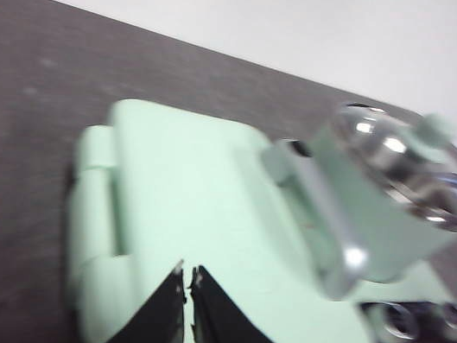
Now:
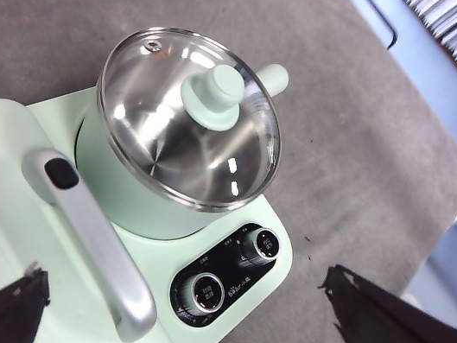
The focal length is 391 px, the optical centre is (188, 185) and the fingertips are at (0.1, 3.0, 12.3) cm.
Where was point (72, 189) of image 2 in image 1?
[310, 158]
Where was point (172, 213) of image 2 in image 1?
[387, 221]
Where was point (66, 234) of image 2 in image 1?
[286, 208]
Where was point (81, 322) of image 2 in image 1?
[290, 263]
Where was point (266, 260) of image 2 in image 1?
[452, 337]
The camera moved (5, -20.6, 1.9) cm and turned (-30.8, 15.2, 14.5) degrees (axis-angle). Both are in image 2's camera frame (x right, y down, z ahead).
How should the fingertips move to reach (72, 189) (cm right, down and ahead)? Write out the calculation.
In image 1: (310, 158)
Lens distortion: small
With the camera's turn undone = (310, 158) rotated by (30.8, -15.2, -14.5) degrees = (173, -102)
Shift in y = -102 - 189 = -291 px
Pixels from centre = -102 - 185 = -287 px
Depth = (focal length · move down - pixels from centre · move ahead) / shift = (391 · (-20.6) - (-287) · 1.9) / (-291) = (-8054.6 - (-545.3)) / (-291) = -7509.3 / (-291) = 25.8 cm
Right of the camera = (x - centre x) · depth / focal length = (72 - 188) · 25.8 / 391 = -7.7 cm
Down from the camera = (y - centre y) · depth / focal length = (189 - 185) · 25.8 / 391 = 0.3 cm
Offset = (right, down, depth) - fingertips = (-7.7, 0.3, 25.8) - (0.1, 3.0, 12.3) = (-7.8, -2.7, 13.5) cm
Between the fingers? no
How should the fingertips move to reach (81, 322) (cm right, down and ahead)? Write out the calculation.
In image 1: (290, 263)
Lens distortion: small
With the camera's turn undone = (290, 263) rotated by (30.8, -15.2, -14.5) degrees = (174, 33)
Shift in y = 33 - 322 = -289 px
Pixels from centre = 33 - 185 = -152 px
Depth = (focal length · move down - pixels from centre · move ahead) / shift = (391 · (-20.6) - (-152) · 1.9) / (-289) = (-8054.6 - (-288.8)) / (-289) = -7765.8 / (-289) = 26.9 cm
Right of the camera = (x - centre x) · depth / focal length = (81 - 188) · 26.9 / 391 = -7.4 cm
Down from the camera = (y - centre y) · depth / focal length = (322 - 185) · 26.9 / 391 = 9.4 cm
Offset = (right, down, depth) - fingertips = (-7.4, 9.4, 26.9) - (0.1, 3.0, 12.3) = (-7.5, 6.4, 14.6) cm
Between the fingers? no
